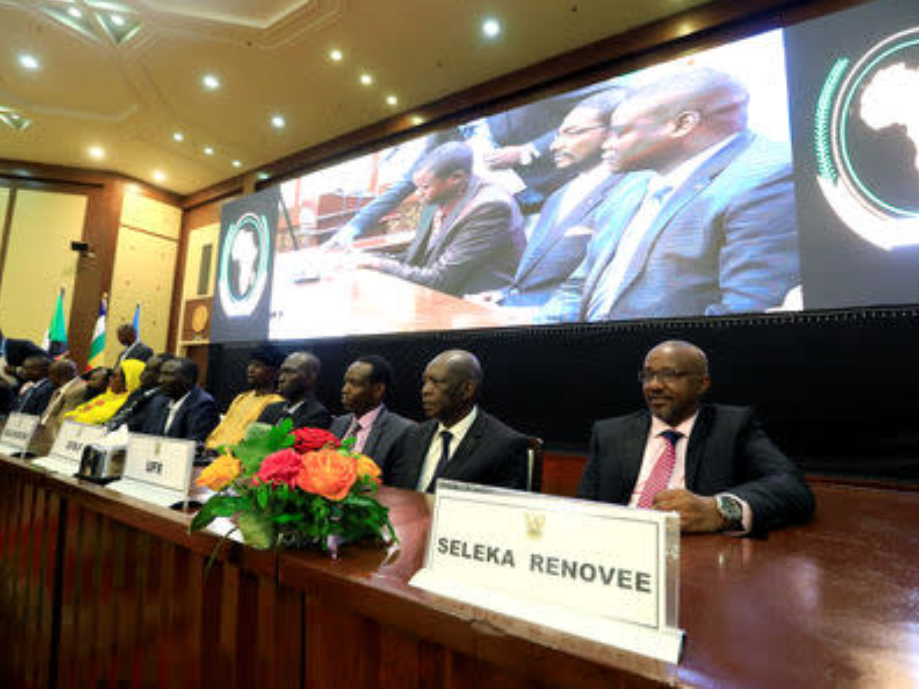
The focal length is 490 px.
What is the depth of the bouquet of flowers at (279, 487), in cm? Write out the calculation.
Opposite edges: (194, 515), (395, 536)
Actual size ≈ 31.1 cm
Size in the image = √((395 − 194)² + (536 − 515)²) = 202 px
Depth = focal length × actual size ÷ size in the image = 490 × 31.1 ÷ 202 = 75.4 cm
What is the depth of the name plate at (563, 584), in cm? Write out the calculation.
Opposite edges: (430, 521), (680, 591)
Actual size ≈ 29.3 cm
Size in the image = √((680 − 430)² + (591 − 521)²) = 260 px
Depth = focal length × actual size ÷ size in the image = 490 × 29.3 ÷ 260 = 55.2 cm
